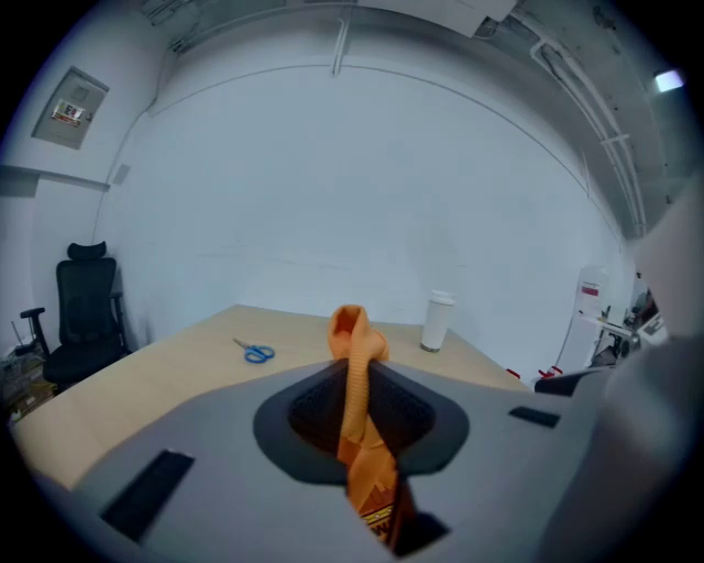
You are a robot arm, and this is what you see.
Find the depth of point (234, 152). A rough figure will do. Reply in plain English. By my estimate, point (234, 152) is 57 centimetres from the camera.
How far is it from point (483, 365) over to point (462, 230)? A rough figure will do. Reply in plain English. The distance separating point (483, 365) and point (462, 230) is roughly 58 centimetres.
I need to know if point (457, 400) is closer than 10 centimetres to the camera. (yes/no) yes
